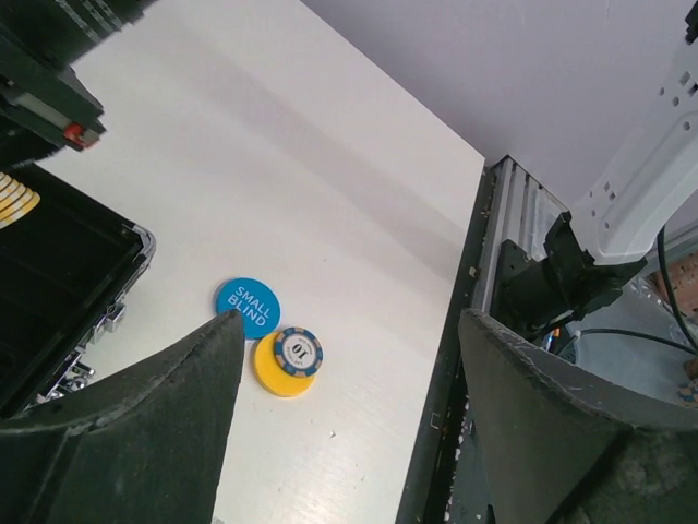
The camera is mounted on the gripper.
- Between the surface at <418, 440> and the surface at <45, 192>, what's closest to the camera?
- the surface at <45, 192>
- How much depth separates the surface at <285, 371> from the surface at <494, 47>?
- 314 millimetres
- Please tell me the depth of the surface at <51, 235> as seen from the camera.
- 286 millimetres
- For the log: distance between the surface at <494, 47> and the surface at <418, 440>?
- 548 millimetres
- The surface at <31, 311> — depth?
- 269 millimetres
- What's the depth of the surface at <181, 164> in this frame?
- 398 millimetres
